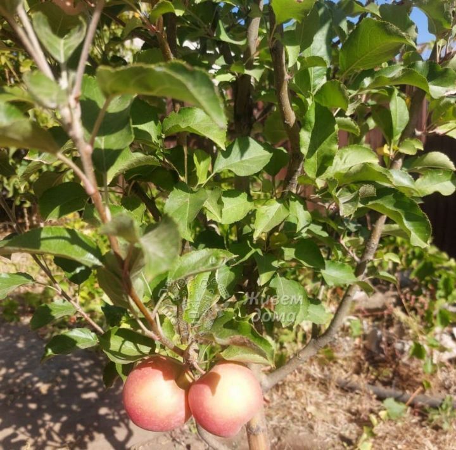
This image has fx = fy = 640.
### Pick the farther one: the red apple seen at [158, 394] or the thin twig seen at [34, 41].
the red apple

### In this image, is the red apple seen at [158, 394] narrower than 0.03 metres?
nope

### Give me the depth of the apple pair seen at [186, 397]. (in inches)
about 25.2 inches

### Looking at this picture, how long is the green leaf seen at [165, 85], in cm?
about 8.7 centimetres

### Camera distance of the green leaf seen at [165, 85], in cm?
about 44.6 centimetres

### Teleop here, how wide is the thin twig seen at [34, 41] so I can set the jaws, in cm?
about 0.5 centimetres

